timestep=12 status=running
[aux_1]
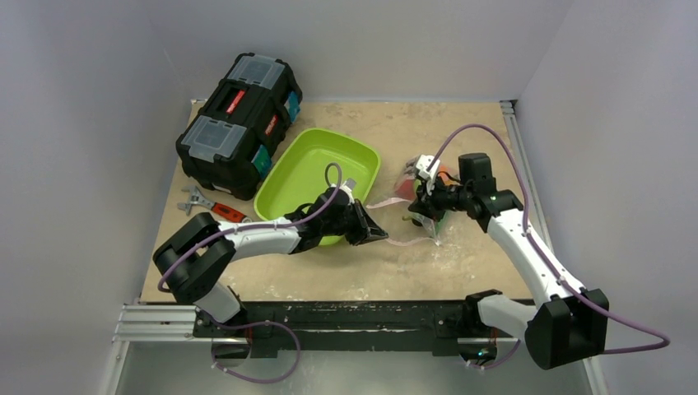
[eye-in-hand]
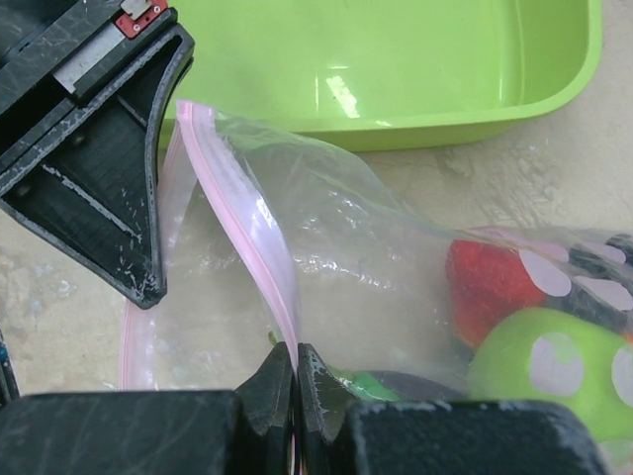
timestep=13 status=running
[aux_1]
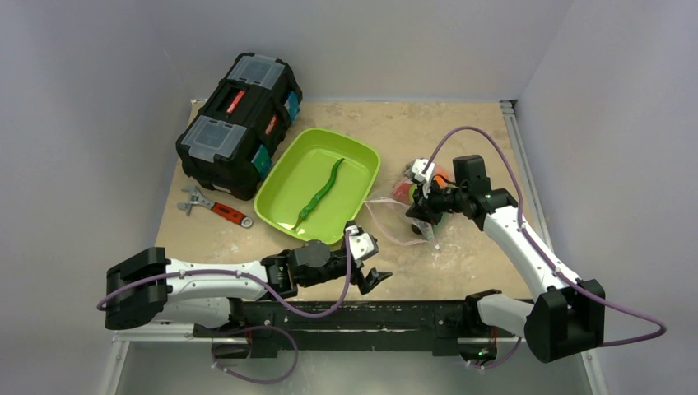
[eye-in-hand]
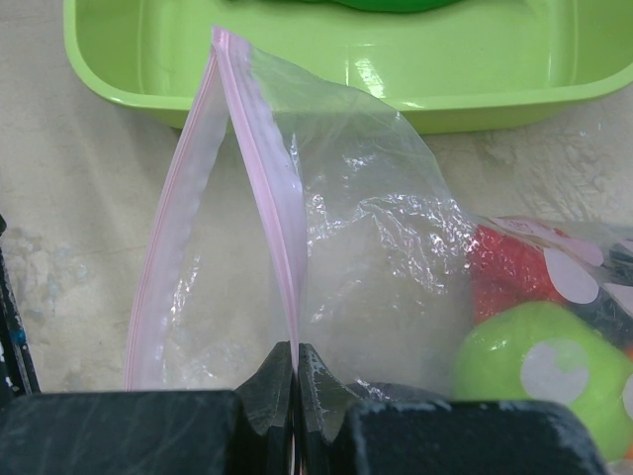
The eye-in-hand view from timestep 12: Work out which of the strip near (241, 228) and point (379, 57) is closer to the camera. The strip near (241, 228) is the nearer one.
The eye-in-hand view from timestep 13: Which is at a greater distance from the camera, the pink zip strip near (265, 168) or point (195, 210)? The farther one is point (195, 210).
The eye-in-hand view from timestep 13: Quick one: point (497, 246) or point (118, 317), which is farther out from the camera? Point (118, 317) lies farther out.
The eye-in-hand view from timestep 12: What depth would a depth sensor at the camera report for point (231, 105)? I'd estimate 345 millimetres.
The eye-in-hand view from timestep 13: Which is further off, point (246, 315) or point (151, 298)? Point (246, 315) is the farther one.
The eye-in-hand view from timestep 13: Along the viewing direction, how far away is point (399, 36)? About 329 millimetres.
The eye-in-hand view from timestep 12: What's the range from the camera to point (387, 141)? Close to 287 millimetres.
